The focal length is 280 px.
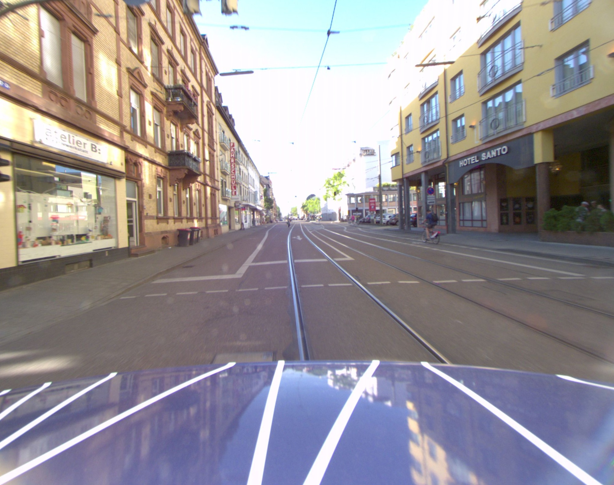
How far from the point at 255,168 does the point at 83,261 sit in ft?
187

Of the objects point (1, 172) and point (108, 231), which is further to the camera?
point (108, 231)

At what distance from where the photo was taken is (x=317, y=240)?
19.2 metres

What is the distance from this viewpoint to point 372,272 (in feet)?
27.5

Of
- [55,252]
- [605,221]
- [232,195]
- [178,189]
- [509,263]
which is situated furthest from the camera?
[232,195]

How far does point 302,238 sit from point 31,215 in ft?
53.3

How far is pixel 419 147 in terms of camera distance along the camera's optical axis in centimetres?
2360

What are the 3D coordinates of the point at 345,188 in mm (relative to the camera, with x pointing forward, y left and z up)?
(76503, -9975, 14721)

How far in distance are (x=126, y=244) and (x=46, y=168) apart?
3.92 meters

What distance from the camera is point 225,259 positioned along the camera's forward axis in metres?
12.4

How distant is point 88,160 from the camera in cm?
838

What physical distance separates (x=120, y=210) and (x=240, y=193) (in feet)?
102

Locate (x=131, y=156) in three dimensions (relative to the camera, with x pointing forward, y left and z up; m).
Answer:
(11.20, 7.66, 3.72)

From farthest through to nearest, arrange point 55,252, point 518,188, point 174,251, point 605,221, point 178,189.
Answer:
point 518,188 > point 178,189 > point 174,251 > point 605,221 > point 55,252

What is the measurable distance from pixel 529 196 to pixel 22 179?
85.1 ft

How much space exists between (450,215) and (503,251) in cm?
858

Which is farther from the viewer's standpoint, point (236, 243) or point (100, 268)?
point (236, 243)

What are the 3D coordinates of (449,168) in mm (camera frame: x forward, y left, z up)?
(19967, -9715, 5142)

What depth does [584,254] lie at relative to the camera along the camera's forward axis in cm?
1034

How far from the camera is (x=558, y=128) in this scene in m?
12.5

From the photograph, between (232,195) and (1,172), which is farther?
(232,195)

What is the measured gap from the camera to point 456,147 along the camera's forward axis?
61.4 ft

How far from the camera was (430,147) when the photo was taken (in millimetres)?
22376
